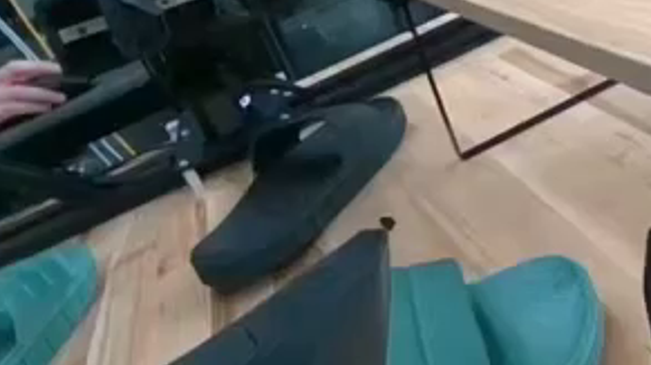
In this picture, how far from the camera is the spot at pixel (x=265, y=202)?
The camera is 22.4 in from the spot at pixel (x=265, y=202).
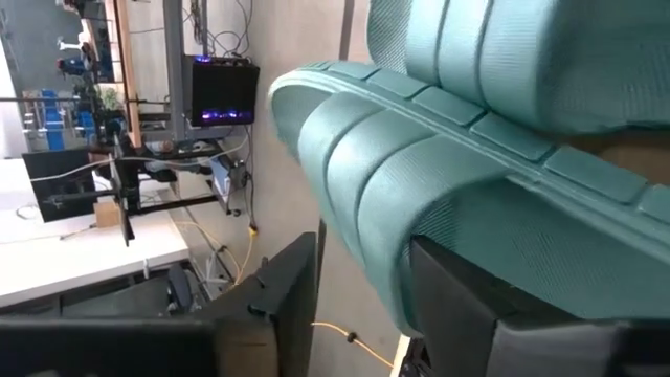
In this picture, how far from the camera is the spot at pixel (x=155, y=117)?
The camera is 110.0 in from the spot at pixel (x=155, y=117).
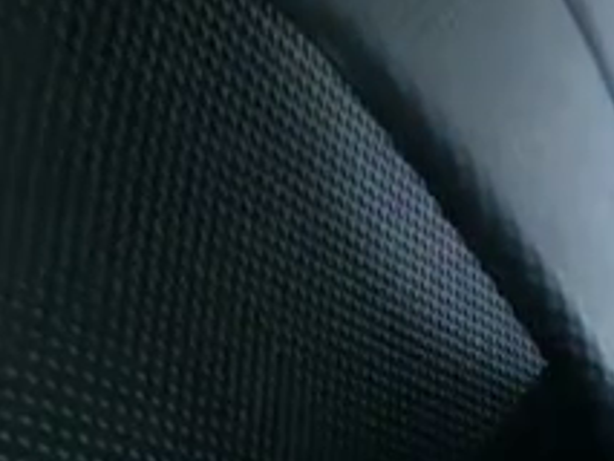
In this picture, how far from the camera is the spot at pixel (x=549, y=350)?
The camera is 2.7 in from the spot at pixel (x=549, y=350).
